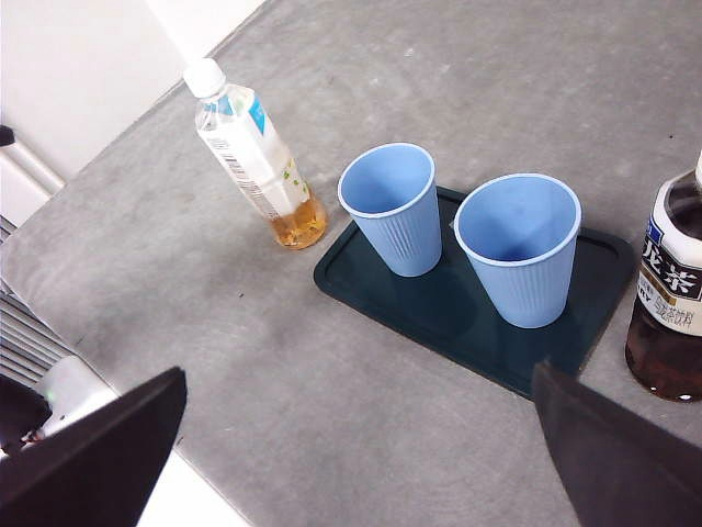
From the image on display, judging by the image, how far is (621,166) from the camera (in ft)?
1.545

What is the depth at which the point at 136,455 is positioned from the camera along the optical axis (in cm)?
10.0

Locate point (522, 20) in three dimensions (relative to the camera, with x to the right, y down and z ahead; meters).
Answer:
(0.215, -0.319, 0.657)

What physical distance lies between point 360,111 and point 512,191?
0.343m

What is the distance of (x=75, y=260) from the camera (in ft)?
2.231

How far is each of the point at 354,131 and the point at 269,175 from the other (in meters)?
0.211

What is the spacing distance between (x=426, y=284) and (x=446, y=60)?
0.356 meters

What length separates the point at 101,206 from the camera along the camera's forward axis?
2.421ft

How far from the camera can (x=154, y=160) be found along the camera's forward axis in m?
0.765

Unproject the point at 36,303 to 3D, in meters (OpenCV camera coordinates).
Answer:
(-0.424, 0.055, 0.653)

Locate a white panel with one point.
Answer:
[77,66]

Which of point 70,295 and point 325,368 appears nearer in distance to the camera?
point 325,368

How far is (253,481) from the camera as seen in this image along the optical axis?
0.410 meters

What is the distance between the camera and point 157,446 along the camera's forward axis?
0.353 ft

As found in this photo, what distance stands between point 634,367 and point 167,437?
0.335m

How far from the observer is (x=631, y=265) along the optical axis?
1.326ft

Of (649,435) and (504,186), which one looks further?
(504,186)
